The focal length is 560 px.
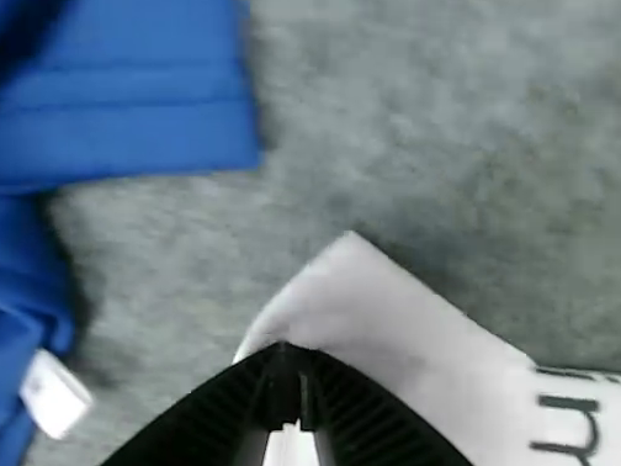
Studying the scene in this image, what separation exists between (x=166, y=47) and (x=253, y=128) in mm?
18

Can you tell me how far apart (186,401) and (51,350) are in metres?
0.031

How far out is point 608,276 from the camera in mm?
107

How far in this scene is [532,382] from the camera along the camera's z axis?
0.120 meters

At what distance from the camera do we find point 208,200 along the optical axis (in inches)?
4.03

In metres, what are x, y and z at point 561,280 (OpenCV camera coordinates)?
(0.048, 0.009, 0.108)

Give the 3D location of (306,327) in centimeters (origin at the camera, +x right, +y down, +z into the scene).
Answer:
(-0.1, 1.9, 11.5)

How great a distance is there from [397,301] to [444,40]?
0.050m

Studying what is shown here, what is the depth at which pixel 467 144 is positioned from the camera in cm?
9.5

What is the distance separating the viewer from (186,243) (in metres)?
0.107

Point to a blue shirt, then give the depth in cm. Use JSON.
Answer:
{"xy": [83, 70], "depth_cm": 8.8}

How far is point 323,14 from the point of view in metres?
0.086

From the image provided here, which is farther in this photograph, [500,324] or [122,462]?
[500,324]

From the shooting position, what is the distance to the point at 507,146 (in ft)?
0.312

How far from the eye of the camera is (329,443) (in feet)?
0.314

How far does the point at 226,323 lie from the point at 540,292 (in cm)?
6.3

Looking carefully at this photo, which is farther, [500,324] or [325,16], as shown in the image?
[500,324]
